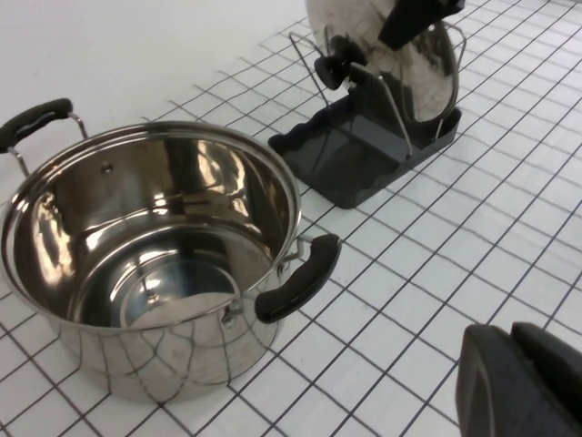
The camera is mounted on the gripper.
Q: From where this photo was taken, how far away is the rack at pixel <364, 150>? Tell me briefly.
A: Looks like 70.1 centimetres.
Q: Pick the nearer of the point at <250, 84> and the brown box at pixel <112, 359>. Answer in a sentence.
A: I can't spot any brown box.
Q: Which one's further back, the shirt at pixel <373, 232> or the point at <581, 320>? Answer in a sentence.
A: No shirt in view, so I can't say.
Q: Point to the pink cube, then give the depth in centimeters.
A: There isn't a pink cube in this view.
